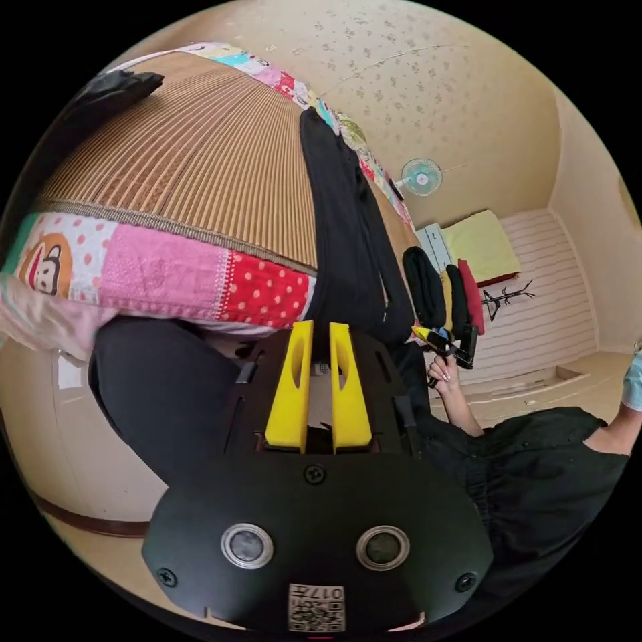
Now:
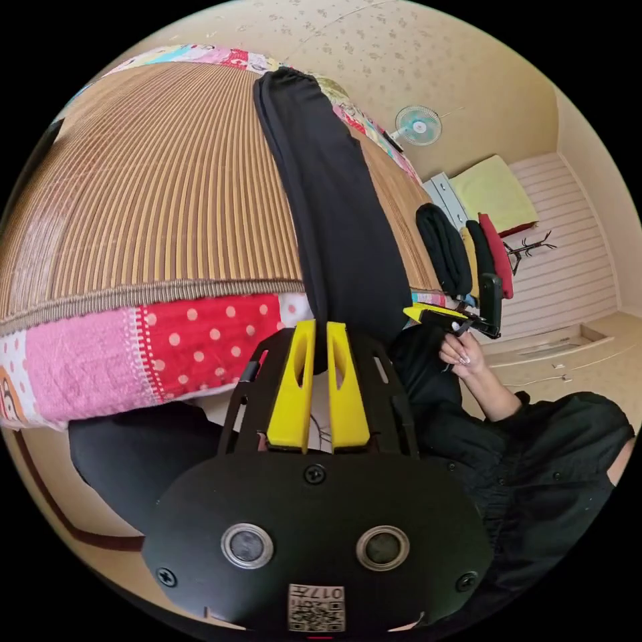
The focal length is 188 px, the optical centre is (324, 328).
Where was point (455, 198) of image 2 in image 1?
[444, 246]
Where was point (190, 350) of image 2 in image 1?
[253, 287]
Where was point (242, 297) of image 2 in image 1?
[289, 269]
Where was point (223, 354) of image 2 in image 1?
[269, 298]
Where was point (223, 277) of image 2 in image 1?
[276, 251]
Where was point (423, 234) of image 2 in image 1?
[407, 271]
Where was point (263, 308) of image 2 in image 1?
[299, 280]
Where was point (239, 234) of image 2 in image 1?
[291, 234]
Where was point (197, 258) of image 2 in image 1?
[268, 238]
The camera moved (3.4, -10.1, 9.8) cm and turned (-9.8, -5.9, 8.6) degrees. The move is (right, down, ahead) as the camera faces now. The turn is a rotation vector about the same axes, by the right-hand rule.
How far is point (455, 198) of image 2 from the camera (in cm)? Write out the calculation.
Same point in image 1: (444, 246)
Lens distortion: too large to triangulate
Depth ≈ 151.3 cm
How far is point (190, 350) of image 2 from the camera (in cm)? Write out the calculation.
Same point in image 1: (253, 287)
Lens distortion: too large to triangulate
Depth ≈ 13.6 cm
